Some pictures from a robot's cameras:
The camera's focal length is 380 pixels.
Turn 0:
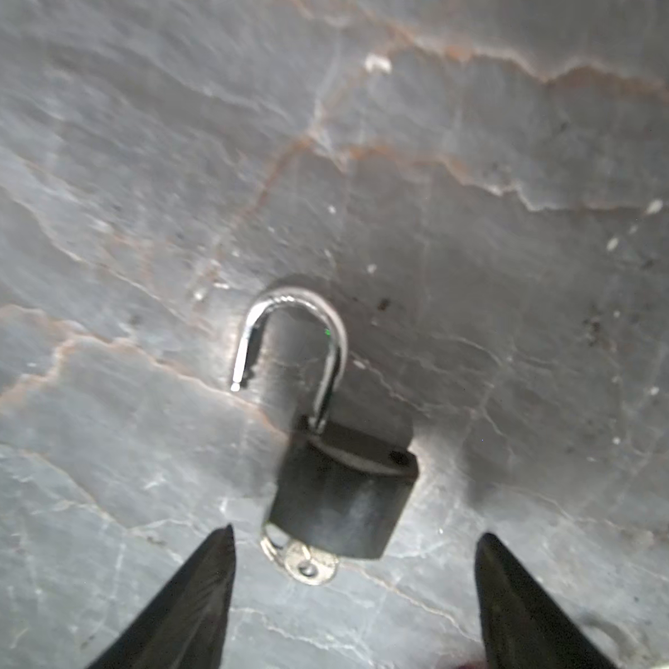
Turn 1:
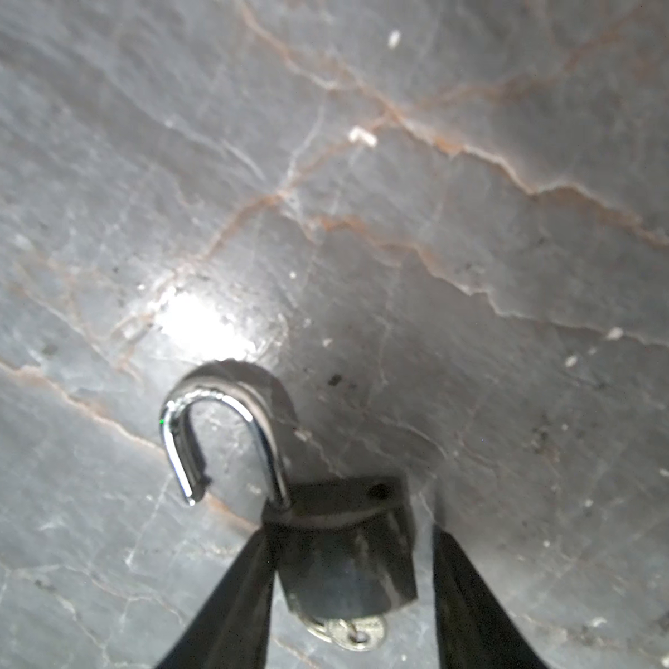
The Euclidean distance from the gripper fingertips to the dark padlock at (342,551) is 1.9 cm.
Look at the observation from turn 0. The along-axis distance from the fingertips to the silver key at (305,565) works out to 1.2 cm.
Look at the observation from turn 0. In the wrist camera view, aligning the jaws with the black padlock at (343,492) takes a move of 0.2 cm left and 1.6 cm up.
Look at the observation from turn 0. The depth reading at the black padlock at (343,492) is 9.0 cm.
